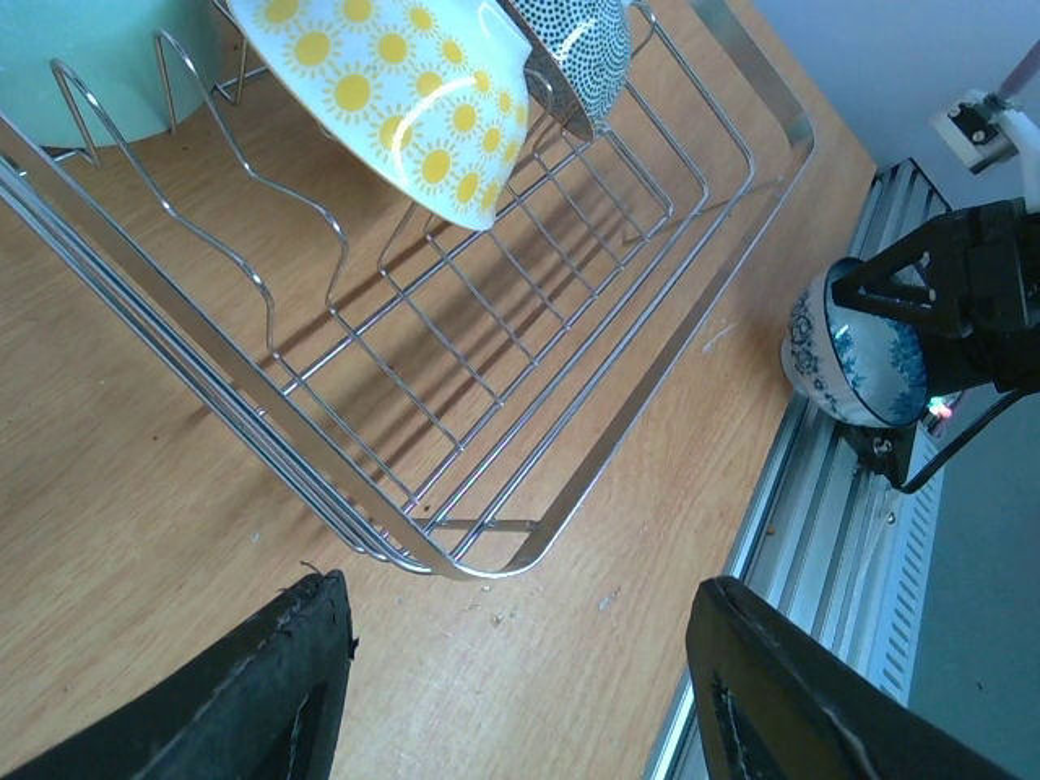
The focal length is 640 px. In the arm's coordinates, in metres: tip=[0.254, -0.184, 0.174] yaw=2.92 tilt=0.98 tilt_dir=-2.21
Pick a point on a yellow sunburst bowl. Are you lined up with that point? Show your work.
Yellow sunburst bowl: pixel (413, 82)
Spot straight below the gripper: (279, 635)
Error right in the picture ≈ -0.009 m, after correcting for the viewing angle (in raw pixels, the point is right of the landing spot)
Error up in the picture ≈ 0.155 m
Picture right, in the arm's axes = (cos(yaw), sin(yaw)) = (cos(2.92), sin(2.92)) = (-0.976, 0.220)
Picture up, in the arm's axes = (-sin(yaw), cos(yaw)) = (-0.220, -0.976)
Move = error right × picture right + error up × picture up = -0.009 × (-0.976, 0.220) + 0.155 × (-0.220, -0.976) = (-0.025, -0.153) m
Goal = tip + move = (0.254, -0.184) + (-0.025, -0.153) = (0.229, -0.337) m
Length of the move = √((-0.025)² + (-0.153)²) = 0.155 m
Lined up (within 0.02 m)? 0.155 ≥ 0.02, so no
